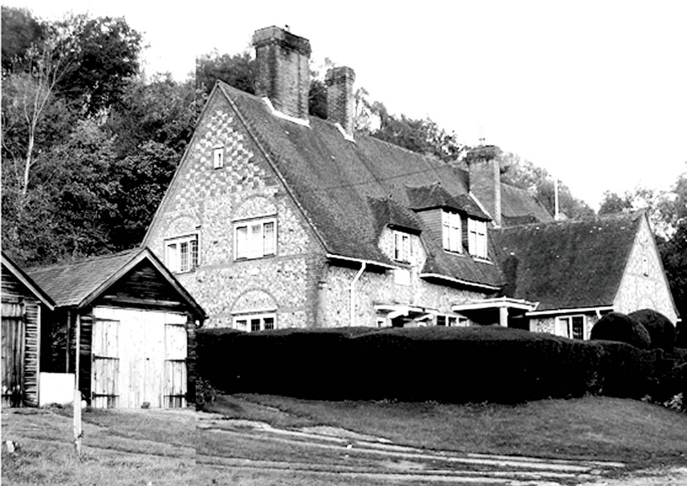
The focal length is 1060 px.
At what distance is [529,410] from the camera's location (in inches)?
1076

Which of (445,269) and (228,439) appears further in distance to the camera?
(445,269)

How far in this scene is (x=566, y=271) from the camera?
42.9 meters

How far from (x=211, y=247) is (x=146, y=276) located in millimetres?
10380

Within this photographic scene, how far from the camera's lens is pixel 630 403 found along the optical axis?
3089cm

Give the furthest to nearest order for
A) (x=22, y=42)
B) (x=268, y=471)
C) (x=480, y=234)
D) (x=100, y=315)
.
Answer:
(x=22, y=42), (x=480, y=234), (x=100, y=315), (x=268, y=471)

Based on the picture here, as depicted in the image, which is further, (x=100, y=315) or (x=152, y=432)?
(x=100, y=315)

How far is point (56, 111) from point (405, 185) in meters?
17.8

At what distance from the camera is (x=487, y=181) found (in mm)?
49656

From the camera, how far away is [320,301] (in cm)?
3466

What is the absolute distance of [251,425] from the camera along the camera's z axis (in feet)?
82.3

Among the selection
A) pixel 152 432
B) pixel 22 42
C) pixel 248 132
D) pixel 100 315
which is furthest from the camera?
pixel 22 42

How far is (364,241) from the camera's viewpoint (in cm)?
3694

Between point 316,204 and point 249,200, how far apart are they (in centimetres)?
253

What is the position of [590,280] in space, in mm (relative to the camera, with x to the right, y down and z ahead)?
(9786, 1496, 41781)

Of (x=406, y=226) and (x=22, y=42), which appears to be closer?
(x=406, y=226)

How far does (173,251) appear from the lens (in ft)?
131

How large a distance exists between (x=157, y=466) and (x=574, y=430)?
507 inches

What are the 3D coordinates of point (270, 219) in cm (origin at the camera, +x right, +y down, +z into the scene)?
(-251, -83, 3662)

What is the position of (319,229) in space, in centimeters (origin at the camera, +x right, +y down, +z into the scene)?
(-80, -45, 3512)

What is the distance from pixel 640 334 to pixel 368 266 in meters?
9.34

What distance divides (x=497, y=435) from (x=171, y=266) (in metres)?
18.2

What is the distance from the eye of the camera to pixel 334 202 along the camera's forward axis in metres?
37.3
